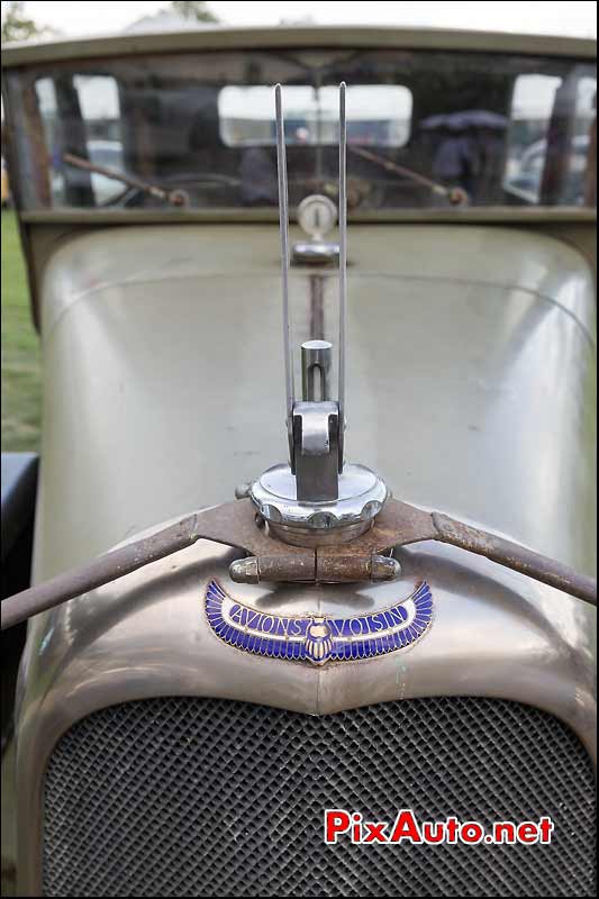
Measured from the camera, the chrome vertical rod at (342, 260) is 79 cm away.
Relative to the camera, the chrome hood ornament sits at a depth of 81 cm.
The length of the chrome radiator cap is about 8 cm.
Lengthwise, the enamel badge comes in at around 13 cm.
